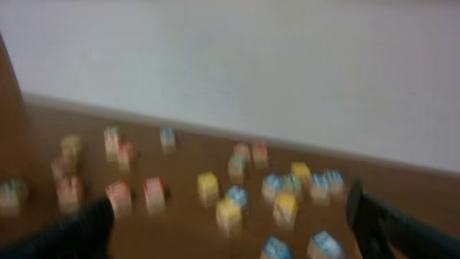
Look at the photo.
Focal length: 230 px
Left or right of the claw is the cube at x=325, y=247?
Right, judging by the image.
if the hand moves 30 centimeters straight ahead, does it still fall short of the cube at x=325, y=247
nope
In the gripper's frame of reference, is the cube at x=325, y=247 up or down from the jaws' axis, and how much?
It's 21.0 centimeters down.
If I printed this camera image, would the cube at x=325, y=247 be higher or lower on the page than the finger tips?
In the camera image, the cube at x=325, y=247 appears lower than the finger tips.
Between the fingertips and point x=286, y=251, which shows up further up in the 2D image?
In the 2D image, the fingertips appear further up.
